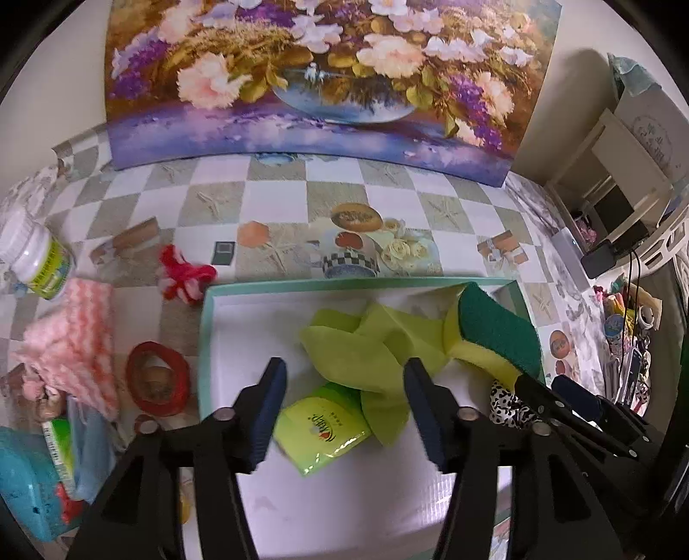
With point (330, 365) as zero, what's the depth of point (181, 325)? Report lengths in centimetres. Format: JSON
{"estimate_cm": 3.2}
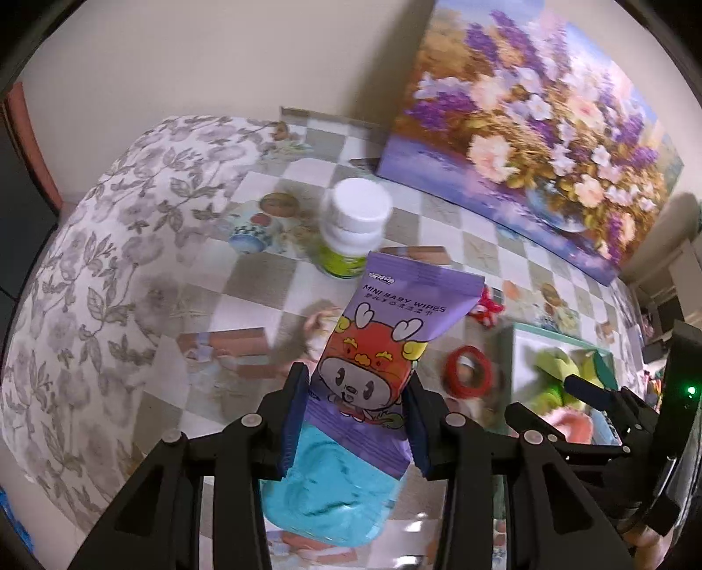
With point (393, 457) as zero, what's the depth of point (266, 188)? Report lengths in centimetres. Format: JSON
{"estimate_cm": 23.0}
